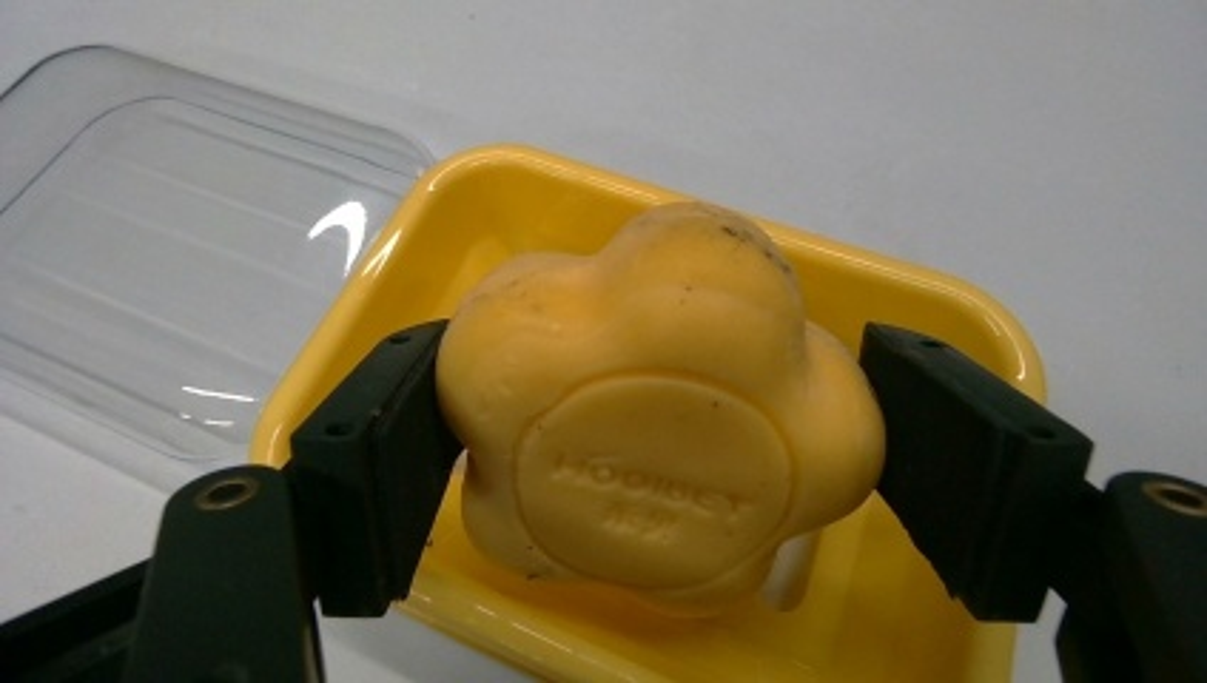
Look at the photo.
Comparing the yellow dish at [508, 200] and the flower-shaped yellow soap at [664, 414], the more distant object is the yellow dish.
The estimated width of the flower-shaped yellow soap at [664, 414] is 0.052 m.
